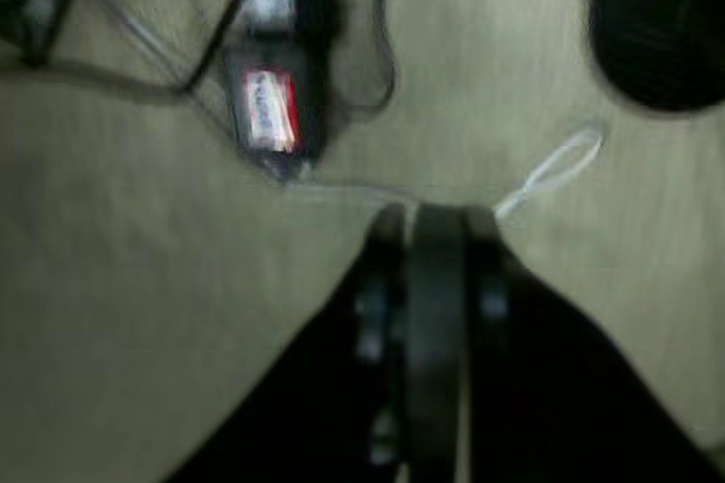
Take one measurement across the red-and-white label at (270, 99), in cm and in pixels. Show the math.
Real size ~ 8.5 cm
Endpoints: (268, 70), (275, 150)
Apparent size = sqrt((275 - 268)**2 + (150 - 70)**2) = 80 px
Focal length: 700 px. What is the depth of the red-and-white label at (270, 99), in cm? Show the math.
Depth = focal length * real size / apparent size = 700 * 8.5 / 80 = 74.4 cm
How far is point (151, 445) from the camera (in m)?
1.277
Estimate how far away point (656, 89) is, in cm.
79.2
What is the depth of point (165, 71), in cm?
83.1
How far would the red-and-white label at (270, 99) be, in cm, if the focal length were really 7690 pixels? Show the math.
Depth = focal length * real size / apparent size = 7690 * 8.5 / 80 = 817.1 cm
